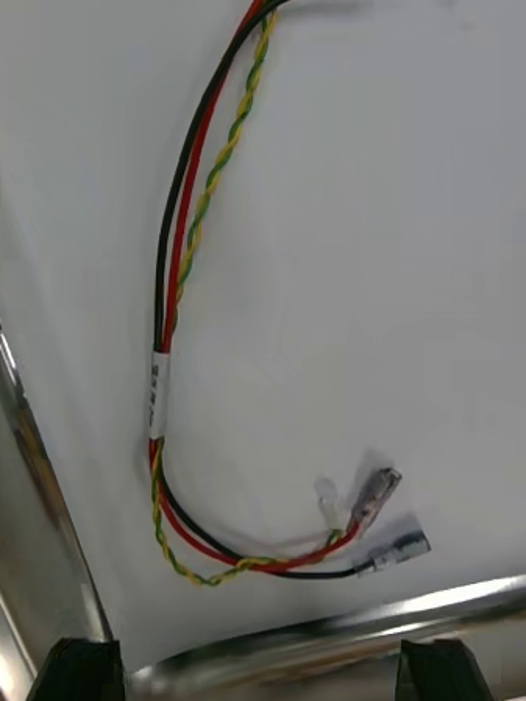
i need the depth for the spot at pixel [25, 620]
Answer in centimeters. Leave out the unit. 14.8
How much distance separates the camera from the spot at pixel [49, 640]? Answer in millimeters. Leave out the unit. 155
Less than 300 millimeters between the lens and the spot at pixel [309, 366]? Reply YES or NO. YES
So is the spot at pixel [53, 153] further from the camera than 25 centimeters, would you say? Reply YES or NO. NO
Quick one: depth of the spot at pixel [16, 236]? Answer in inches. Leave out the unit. 5.5
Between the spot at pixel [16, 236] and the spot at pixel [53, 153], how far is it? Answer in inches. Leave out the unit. 0.8
